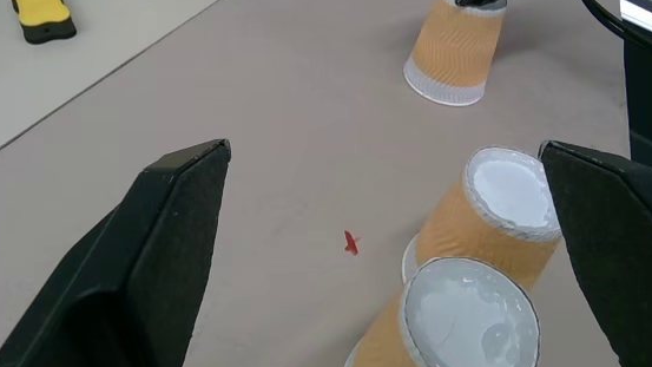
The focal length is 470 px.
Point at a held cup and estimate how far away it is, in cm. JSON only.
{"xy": [452, 54], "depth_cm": 36.3}
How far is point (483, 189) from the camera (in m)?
0.210
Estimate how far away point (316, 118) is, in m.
0.343
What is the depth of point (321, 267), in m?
0.254
